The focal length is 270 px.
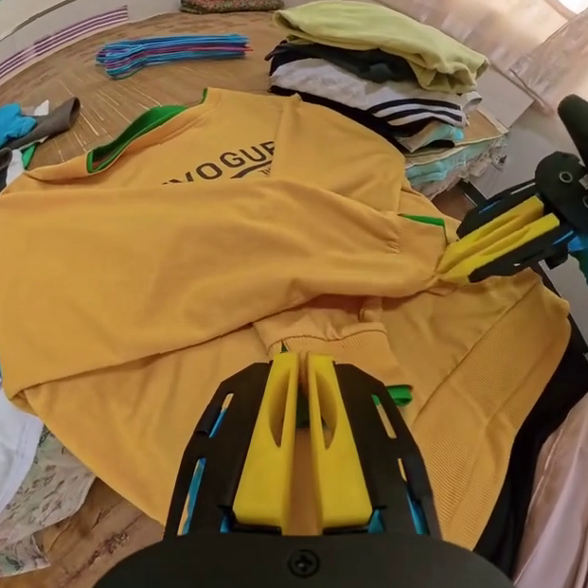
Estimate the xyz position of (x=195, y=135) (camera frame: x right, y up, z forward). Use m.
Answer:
(-0.133, 0.219, 0.323)

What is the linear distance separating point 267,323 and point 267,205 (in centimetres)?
11.8

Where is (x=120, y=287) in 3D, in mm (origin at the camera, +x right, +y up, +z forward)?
(-134, 11, 184)

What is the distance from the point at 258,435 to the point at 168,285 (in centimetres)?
15.9

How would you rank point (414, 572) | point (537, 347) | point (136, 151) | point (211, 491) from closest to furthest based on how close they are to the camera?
point (414, 572), point (211, 491), point (537, 347), point (136, 151)

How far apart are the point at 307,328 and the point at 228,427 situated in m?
0.132

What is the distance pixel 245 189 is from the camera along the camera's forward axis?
0.257 meters

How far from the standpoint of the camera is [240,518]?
0.164ft

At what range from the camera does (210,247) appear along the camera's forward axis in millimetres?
218

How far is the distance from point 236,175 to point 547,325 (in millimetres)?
373

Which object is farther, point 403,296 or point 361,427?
point 403,296

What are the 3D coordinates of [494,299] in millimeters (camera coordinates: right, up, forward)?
(195, 5, 216)

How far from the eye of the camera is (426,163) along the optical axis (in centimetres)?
47.8

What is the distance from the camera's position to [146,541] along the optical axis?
446 millimetres

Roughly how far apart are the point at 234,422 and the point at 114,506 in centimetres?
82.2

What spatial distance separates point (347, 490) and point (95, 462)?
196 mm

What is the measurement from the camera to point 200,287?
20.3 cm

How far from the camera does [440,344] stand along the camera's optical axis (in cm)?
21.2

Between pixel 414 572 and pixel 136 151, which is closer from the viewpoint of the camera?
pixel 414 572

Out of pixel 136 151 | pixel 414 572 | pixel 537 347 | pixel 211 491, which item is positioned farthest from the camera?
pixel 136 151

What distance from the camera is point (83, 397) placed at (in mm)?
157

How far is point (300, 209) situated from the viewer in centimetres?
26.3
